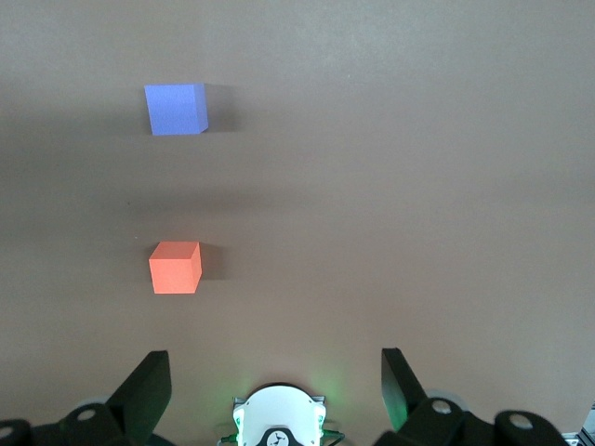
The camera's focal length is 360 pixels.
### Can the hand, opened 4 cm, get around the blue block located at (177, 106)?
No.

